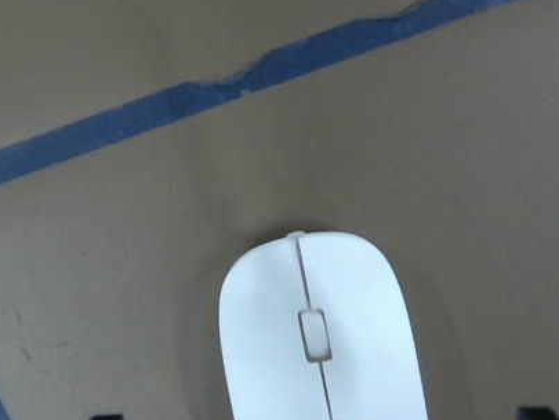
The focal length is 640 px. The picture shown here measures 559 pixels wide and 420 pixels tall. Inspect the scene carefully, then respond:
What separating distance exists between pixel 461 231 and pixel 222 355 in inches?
3.44

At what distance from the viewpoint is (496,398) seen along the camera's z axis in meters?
0.22

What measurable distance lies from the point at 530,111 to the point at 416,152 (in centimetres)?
3.6

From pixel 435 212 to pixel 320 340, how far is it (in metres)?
0.05

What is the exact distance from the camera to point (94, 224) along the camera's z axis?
0.655 ft

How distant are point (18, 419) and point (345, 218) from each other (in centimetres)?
12.9

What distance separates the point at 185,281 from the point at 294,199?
0.144ft

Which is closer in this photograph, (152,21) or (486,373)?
(152,21)

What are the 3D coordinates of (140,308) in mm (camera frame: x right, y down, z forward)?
(-45, 32, 208)

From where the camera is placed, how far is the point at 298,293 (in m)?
0.19

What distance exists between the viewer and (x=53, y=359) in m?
0.21

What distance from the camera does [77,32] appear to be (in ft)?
0.60

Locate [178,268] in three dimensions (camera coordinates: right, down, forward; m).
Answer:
(-0.032, 0.019, 0.204)

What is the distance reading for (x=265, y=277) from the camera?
18.9 centimetres

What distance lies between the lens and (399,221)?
0.20 metres

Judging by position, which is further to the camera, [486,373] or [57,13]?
[486,373]

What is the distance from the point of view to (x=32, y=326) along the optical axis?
0.21 m

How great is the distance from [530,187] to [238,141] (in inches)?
3.63

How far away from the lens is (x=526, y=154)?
19.7cm

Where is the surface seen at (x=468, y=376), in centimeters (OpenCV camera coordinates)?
(6.3, 5.6, 21.6)

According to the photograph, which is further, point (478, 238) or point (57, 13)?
point (478, 238)
